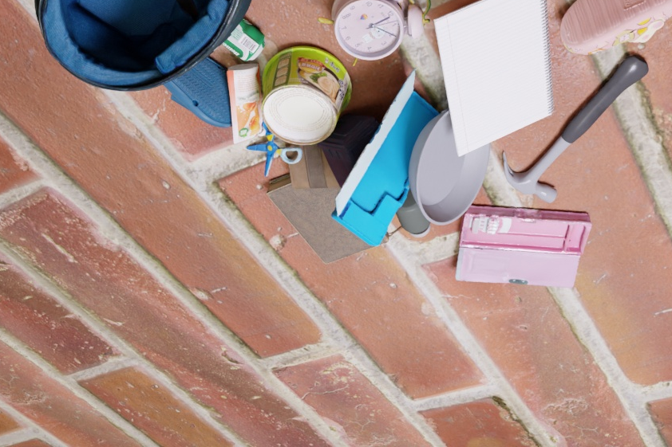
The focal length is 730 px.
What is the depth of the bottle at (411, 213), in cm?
132.1
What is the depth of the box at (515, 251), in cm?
137.6
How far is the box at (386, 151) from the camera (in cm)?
113.8
